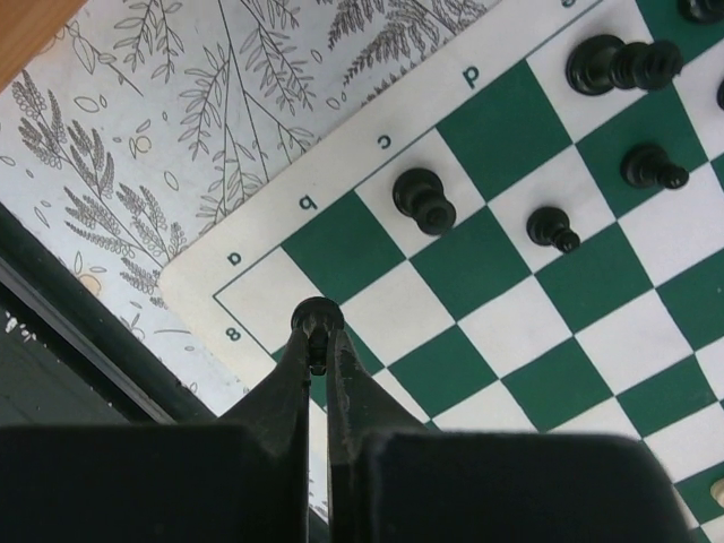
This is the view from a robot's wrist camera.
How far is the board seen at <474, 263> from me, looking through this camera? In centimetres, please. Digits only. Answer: 20.3
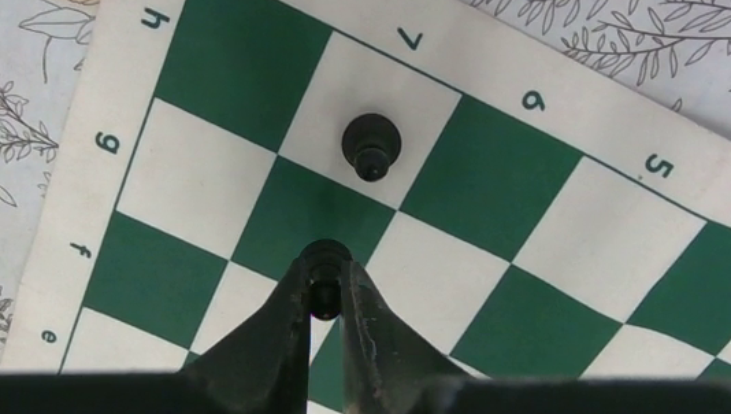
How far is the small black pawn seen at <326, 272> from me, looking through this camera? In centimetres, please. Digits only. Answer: 13.5
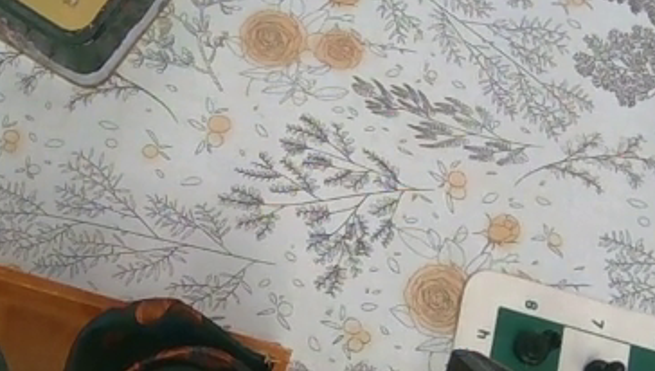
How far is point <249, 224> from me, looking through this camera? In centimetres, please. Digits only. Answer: 42.4
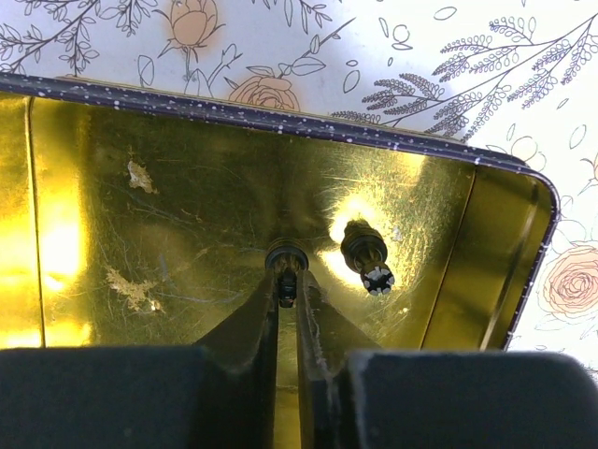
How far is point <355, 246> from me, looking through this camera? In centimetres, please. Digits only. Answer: 16.1
